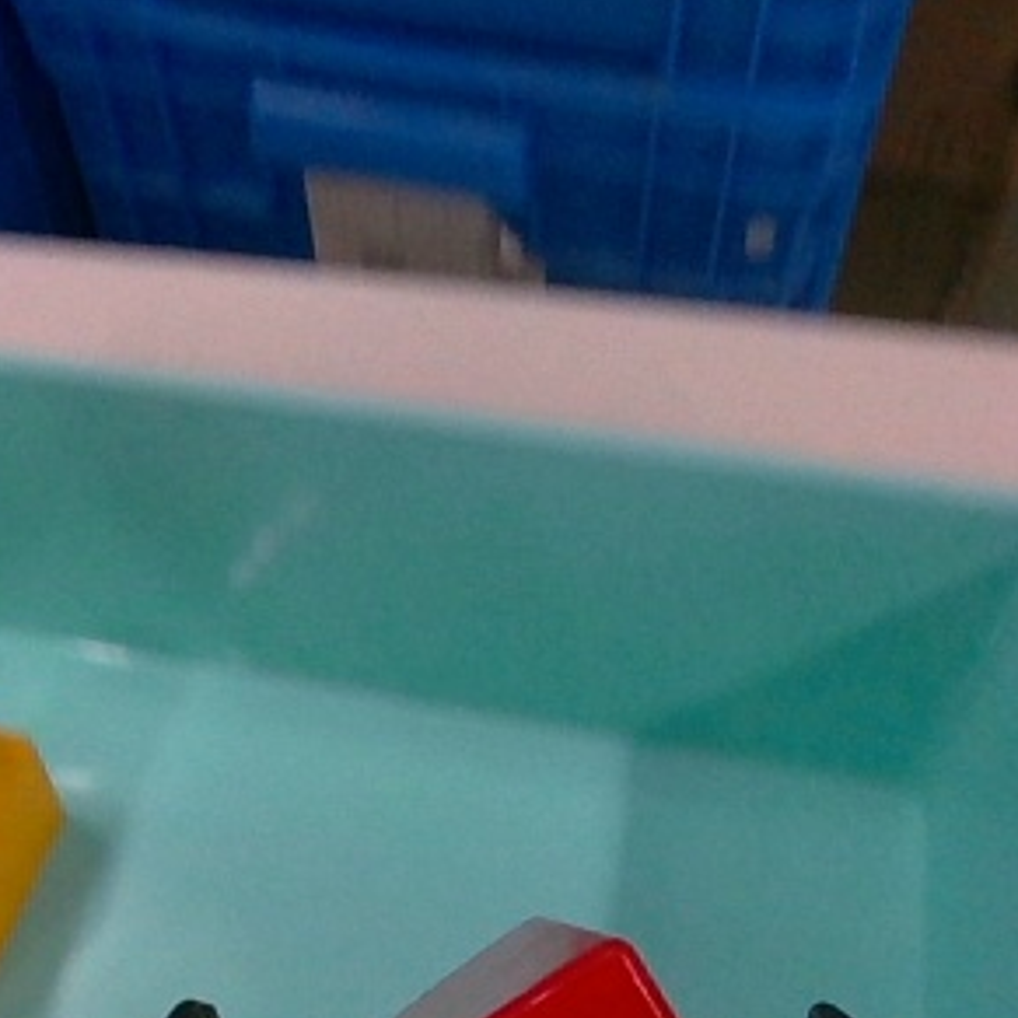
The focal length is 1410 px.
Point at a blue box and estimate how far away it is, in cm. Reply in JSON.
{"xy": [645, 187], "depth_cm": 49.0}
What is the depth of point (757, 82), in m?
0.452
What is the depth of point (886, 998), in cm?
32.0
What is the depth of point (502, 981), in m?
0.096
